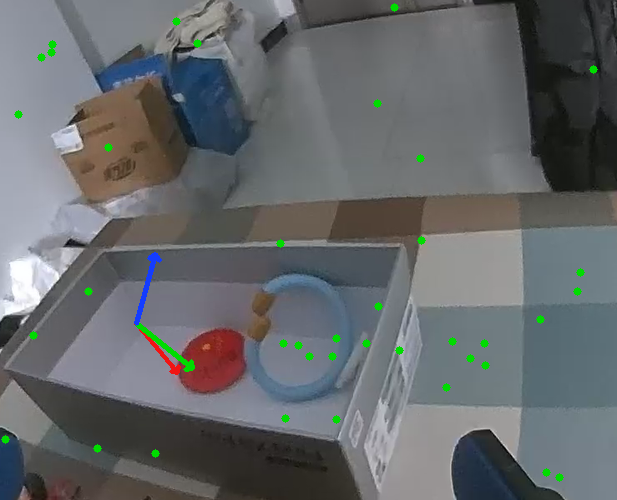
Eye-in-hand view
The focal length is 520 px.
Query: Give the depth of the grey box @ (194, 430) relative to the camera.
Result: Approximately 0.176 meters
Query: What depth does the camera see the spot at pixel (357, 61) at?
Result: Approximately 1.880 meters
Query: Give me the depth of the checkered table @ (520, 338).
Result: Approximately 0.232 meters
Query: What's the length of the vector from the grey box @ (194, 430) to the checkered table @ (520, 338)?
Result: Approximately 0.156 meters
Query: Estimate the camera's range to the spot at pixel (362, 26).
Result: Approximately 2.272 meters
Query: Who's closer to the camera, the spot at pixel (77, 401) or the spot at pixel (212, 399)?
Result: The spot at pixel (77, 401)
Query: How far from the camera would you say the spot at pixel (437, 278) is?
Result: Approximately 0.282 meters
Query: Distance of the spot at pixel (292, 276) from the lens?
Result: Approximately 0.242 meters
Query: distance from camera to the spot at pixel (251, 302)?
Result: Approximately 0.245 meters
